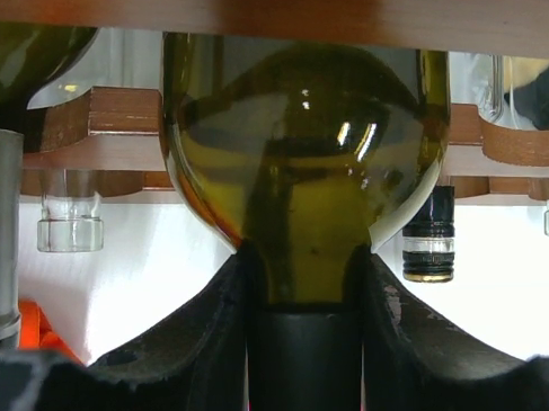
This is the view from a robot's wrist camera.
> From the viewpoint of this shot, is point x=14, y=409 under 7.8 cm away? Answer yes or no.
Yes
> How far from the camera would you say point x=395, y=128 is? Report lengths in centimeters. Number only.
10.6
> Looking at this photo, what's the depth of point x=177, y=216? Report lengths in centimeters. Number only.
29.1
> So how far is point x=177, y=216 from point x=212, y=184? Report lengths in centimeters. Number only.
18.3
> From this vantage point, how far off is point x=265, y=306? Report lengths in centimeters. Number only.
11.5
